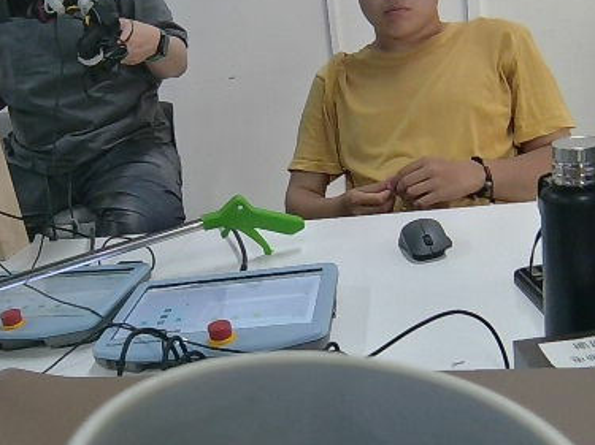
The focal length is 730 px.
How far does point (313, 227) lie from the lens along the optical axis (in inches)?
50.50

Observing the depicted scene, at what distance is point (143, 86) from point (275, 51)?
83.2 cm

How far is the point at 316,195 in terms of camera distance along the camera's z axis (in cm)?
163.6

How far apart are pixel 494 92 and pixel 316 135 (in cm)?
38.3

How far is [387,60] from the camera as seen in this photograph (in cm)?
154.7

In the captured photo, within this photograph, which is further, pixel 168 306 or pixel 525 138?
pixel 525 138

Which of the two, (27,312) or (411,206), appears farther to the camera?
(411,206)

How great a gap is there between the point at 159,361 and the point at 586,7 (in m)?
1.99

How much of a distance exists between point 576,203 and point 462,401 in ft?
2.06

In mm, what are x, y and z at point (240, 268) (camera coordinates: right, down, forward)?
(-90, 72, 1148)

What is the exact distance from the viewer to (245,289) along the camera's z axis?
100.3 cm

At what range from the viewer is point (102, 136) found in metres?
1.66

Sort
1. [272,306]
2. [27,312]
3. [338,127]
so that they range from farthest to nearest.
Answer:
[338,127]
[27,312]
[272,306]

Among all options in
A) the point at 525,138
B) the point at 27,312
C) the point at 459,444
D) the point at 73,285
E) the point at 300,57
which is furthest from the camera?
the point at 300,57

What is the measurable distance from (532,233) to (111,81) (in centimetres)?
100.4

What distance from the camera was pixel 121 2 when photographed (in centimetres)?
165.3

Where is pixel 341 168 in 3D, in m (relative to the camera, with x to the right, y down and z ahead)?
(0.097, -0.118, 1.630)

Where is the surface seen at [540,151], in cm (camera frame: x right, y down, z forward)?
(46.0, -13.5, 144.3)

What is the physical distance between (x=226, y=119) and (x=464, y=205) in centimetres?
137.3

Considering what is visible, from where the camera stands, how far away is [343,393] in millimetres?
148

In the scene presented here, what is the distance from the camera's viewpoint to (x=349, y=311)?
95.9 cm

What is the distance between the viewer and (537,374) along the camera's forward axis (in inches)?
22.94

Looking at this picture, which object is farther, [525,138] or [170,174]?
[170,174]
